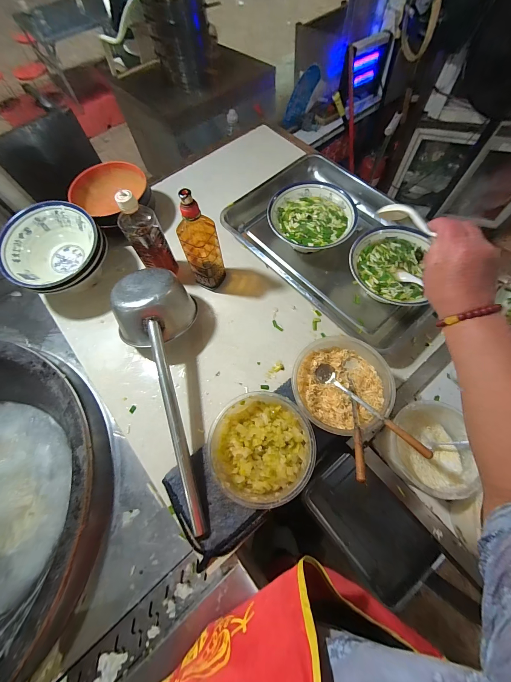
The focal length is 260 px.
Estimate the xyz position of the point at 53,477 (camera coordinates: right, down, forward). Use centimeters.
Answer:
(-46.0, 31.1, 60.4)

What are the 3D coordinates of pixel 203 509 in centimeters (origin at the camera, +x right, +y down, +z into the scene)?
(-8.6, 27.5, 43.5)

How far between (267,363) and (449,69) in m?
1.663

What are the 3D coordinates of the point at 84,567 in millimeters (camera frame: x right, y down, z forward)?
(-296, 392, 459)

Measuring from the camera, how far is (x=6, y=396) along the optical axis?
0.647m

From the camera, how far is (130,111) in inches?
58.90

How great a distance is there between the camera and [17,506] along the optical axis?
1.873ft

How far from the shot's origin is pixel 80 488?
1.522ft

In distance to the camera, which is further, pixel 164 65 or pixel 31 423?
pixel 164 65

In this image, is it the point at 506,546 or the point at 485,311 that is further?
the point at 485,311

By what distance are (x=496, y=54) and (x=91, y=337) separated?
6.175 ft

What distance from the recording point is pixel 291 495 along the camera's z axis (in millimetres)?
371

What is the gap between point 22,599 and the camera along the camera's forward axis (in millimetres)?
514

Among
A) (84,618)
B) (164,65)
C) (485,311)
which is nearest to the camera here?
(485,311)

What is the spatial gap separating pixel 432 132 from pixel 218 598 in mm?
2125

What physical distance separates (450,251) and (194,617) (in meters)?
0.626

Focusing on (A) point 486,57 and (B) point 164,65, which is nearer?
(A) point 486,57

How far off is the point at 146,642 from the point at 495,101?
7.203 feet

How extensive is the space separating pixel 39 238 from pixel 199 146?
1106 millimetres

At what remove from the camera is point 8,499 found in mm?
571

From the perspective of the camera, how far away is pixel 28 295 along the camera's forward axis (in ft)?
2.382

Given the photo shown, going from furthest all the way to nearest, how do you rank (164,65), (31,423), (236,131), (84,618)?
(164,65) → (236,131) → (31,423) → (84,618)

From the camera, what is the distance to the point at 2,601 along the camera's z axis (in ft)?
1.645
